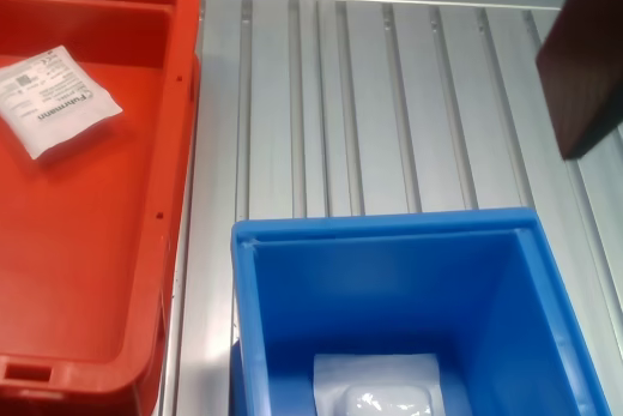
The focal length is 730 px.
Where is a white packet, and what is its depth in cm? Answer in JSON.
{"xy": [43, 95], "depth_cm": 51.3}
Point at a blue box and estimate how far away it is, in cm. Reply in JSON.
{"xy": [461, 287], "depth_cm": 39.5}
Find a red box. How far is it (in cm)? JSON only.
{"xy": [14, 275], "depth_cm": 46.1}
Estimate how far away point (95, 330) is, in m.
0.44
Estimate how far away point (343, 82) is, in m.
0.58
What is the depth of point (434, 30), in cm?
61.8
